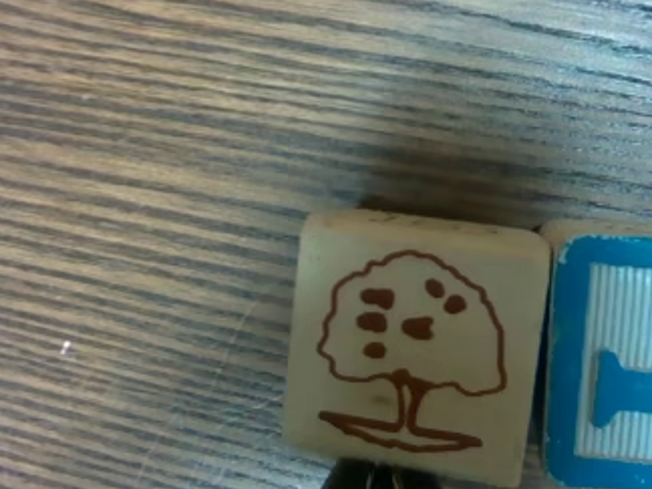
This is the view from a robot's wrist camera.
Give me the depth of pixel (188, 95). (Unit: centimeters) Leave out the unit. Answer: 11.4
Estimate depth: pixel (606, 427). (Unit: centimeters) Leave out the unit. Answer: 7.3
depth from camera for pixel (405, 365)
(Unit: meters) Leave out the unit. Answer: 0.079
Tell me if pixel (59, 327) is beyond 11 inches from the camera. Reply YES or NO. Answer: NO
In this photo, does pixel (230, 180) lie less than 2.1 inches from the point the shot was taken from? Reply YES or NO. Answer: NO
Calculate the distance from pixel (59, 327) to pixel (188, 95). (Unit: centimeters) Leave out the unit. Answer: 4.9
